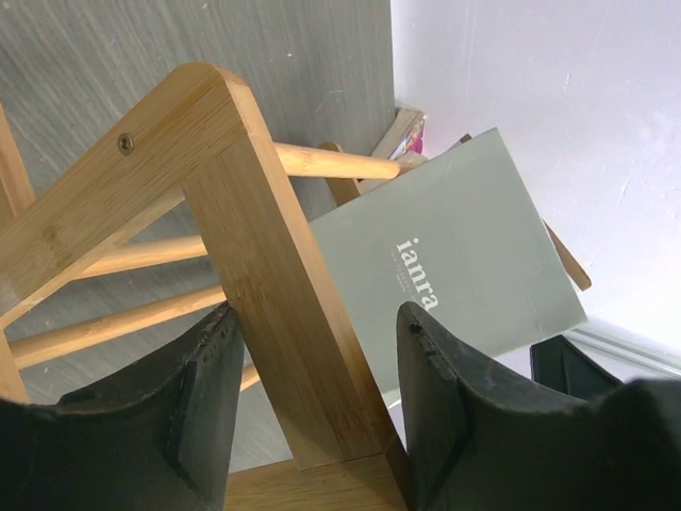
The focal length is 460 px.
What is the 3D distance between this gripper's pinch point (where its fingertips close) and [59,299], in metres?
0.22

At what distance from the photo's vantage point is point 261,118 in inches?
4.96

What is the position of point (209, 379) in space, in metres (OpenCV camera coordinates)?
(-0.028, 0.026, 0.096)

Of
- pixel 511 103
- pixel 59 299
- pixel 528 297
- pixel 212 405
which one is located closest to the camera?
pixel 212 405

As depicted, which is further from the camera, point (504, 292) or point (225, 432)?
point (504, 292)

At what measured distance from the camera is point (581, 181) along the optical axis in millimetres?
656

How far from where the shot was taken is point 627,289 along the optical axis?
0.77 m

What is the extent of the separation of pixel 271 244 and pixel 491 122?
0.61 metres

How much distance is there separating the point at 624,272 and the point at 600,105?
0.31 m

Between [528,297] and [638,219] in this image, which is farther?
[638,219]

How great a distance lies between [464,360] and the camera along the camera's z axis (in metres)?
0.10

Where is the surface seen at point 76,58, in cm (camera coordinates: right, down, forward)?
(-14.5, -10.8, 24.5)

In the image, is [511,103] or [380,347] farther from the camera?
[511,103]

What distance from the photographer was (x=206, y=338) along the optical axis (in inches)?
4.24

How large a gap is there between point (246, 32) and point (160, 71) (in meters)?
0.09

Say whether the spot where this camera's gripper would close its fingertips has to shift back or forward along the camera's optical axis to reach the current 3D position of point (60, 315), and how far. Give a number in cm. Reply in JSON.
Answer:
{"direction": "forward", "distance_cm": 13.8}

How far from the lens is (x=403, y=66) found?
0.64 metres

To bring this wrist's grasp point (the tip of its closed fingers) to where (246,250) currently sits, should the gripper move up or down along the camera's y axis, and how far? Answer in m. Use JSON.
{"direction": "up", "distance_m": 0.020}

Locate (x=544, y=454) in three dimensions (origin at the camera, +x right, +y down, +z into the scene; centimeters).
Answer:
(2.2, 2.2, 5.0)

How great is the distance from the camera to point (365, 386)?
0.12 metres

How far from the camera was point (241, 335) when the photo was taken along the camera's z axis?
13.1cm

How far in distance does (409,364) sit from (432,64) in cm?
59.5

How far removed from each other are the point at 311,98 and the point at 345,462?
0.41m

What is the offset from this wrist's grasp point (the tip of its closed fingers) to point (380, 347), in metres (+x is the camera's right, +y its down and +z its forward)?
(0.040, 0.057, 0.231)

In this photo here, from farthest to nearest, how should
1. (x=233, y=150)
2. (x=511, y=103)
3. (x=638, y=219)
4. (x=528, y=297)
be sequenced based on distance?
(x=638, y=219), (x=511, y=103), (x=528, y=297), (x=233, y=150)

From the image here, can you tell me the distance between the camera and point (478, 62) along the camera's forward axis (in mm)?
594

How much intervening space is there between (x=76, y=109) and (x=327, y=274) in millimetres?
214
